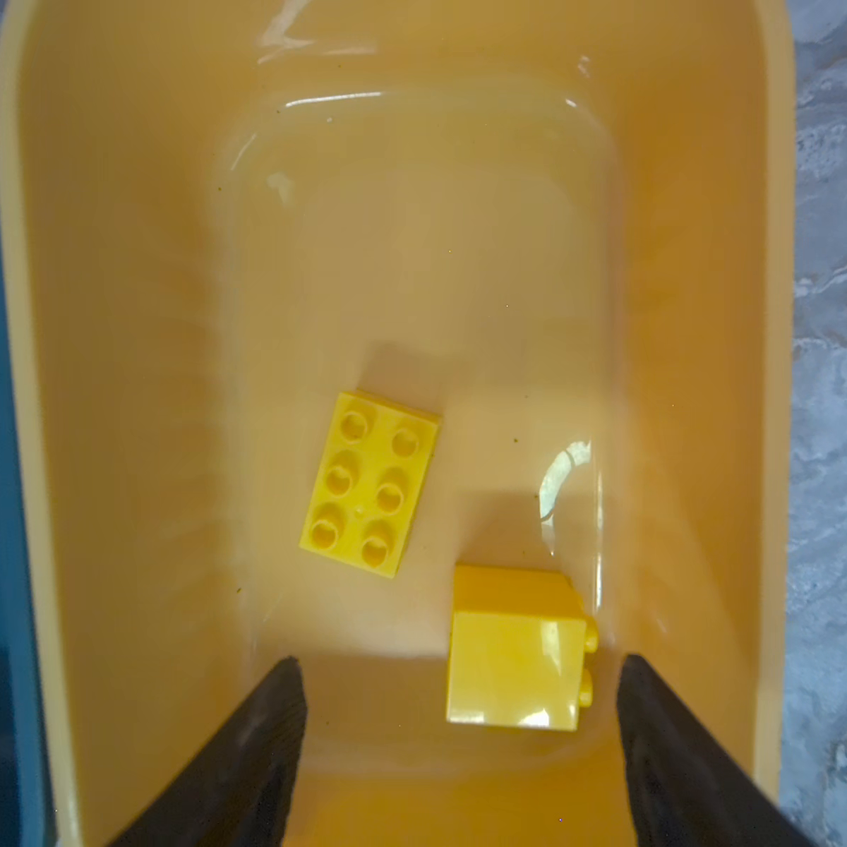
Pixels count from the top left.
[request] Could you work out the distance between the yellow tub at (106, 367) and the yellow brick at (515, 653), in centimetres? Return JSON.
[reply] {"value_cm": 12.9}
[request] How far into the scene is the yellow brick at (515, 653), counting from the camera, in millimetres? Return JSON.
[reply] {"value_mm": 136}
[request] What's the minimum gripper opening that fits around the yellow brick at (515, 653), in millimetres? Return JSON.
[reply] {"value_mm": 41}
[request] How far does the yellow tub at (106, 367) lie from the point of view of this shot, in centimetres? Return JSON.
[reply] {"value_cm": 11.7}
